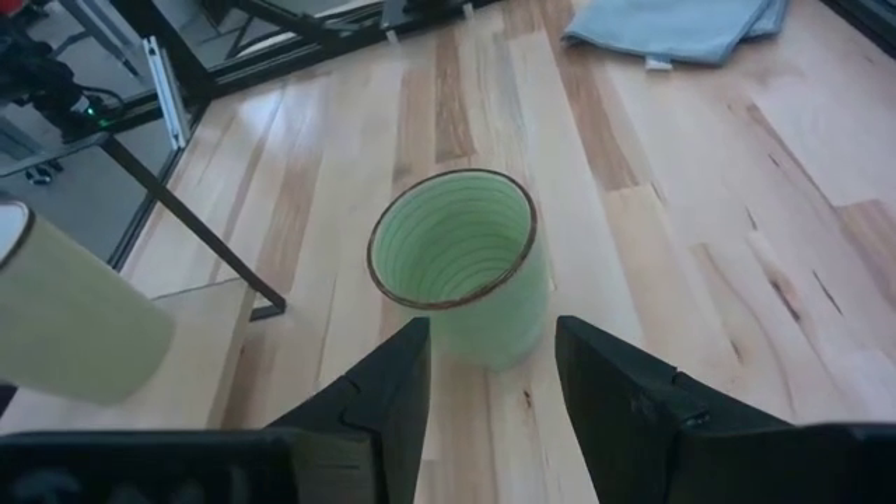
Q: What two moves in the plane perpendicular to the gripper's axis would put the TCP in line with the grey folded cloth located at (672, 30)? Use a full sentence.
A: Aligning the claw with the grey folded cloth in the gripper's own frame takes 195 millimeters to the right and 102 millimeters up.
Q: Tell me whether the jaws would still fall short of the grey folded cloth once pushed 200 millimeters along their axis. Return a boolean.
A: true
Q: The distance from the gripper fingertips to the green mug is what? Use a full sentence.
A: Right now, the green mug is 186 millimeters from the gripper tips.
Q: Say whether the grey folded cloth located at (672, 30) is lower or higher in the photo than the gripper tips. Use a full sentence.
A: The grey folded cloth located at (672, 30) is higher in the photo.
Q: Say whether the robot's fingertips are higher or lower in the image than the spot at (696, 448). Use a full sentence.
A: In the image, the robot's fingertips appear higher than the spot at (696, 448).
